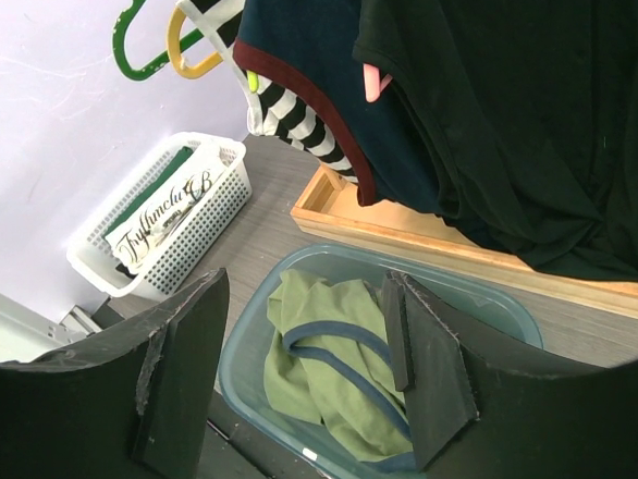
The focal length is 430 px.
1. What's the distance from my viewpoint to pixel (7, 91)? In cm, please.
67.8cm.
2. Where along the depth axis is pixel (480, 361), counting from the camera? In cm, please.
7.3cm.
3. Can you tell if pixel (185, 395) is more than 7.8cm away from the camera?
Yes.
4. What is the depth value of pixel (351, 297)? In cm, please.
49.9cm.
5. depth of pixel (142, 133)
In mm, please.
872mm.
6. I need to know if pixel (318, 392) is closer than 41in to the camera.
Yes.
